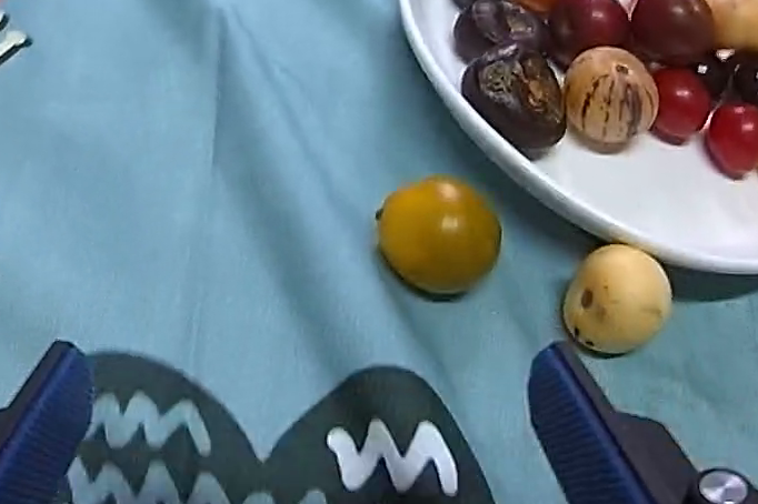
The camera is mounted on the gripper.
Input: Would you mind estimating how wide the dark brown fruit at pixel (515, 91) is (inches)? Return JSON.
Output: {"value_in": 1.7}
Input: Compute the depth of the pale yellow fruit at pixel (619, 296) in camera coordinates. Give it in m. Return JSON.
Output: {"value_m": 0.204}
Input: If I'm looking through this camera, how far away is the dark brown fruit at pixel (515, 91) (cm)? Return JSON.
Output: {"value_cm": 25.0}
